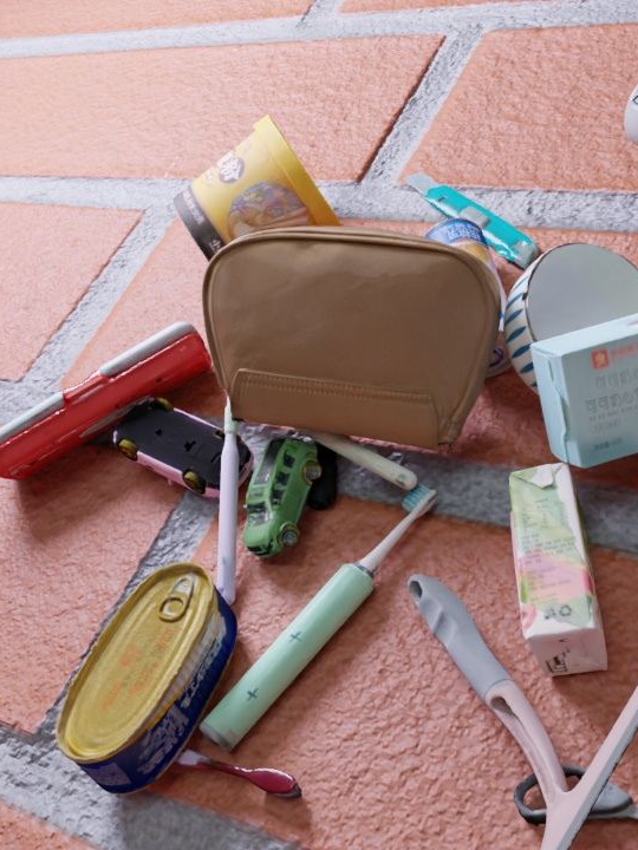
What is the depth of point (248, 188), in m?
0.908
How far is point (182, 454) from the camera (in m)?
0.829
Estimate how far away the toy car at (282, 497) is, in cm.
77.5
